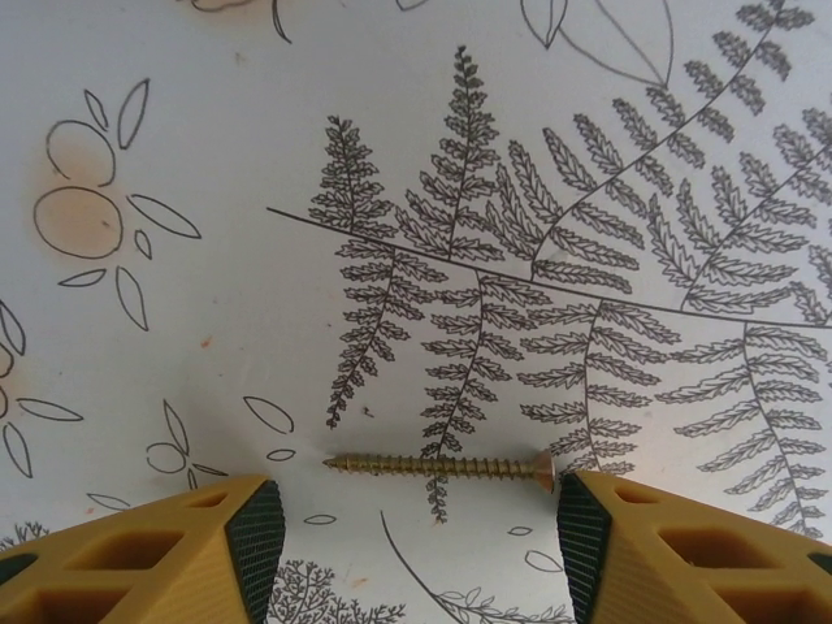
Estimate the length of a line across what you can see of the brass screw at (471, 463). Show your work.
Physical size: about 3.5 cm
Endpoints: (360, 453), (554, 472)
Size in the image = sqrt((554 - 360)^2 + (472 - 453)^2) = 195 px
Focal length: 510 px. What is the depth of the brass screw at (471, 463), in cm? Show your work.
Distance = focal length * physical size / size in the image = 510 * 3.5 / 195 = 9.2 cm
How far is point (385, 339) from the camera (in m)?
0.083
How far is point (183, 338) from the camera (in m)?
0.082
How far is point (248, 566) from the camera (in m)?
0.079
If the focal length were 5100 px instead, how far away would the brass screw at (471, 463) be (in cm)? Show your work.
Distance = focal length * physical size / size in the image = 5100 * 3.5 / 195 = 91.5 cm
